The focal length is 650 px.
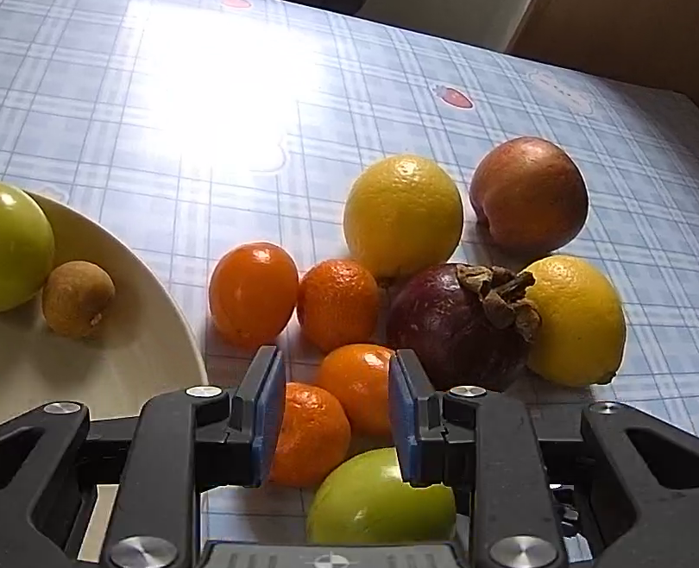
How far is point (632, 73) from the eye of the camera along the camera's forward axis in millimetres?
656

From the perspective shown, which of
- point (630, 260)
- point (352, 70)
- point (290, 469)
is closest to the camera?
point (290, 469)

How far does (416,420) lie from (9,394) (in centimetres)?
16.2

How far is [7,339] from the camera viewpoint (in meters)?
0.217

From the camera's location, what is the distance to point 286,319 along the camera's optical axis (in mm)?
255

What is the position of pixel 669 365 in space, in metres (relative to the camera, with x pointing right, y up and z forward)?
(0.185, -0.051, 0.340)

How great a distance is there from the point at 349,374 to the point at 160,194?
0.430ft

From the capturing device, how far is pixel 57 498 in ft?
0.254

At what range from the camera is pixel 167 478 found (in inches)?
3.06

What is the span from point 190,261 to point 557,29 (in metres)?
0.550

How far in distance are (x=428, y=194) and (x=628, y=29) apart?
0.500 meters

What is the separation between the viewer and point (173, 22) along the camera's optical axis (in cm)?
39.5

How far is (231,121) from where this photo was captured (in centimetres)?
34.8

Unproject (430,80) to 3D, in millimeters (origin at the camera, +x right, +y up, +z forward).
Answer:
(60, 148, 453)

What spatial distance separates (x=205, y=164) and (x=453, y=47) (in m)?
0.288

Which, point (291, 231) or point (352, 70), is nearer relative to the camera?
point (291, 231)

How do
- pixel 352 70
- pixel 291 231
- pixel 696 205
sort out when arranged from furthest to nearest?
pixel 696 205 → pixel 352 70 → pixel 291 231

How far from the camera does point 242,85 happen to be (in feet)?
1.220

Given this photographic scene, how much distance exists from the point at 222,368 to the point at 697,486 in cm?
19.7

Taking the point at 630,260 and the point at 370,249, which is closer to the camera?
the point at 370,249

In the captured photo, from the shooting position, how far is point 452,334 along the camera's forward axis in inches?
9.62

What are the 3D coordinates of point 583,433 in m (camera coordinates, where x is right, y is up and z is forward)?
(0.036, -0.024, 0.094)

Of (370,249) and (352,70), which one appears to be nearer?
(370,249)
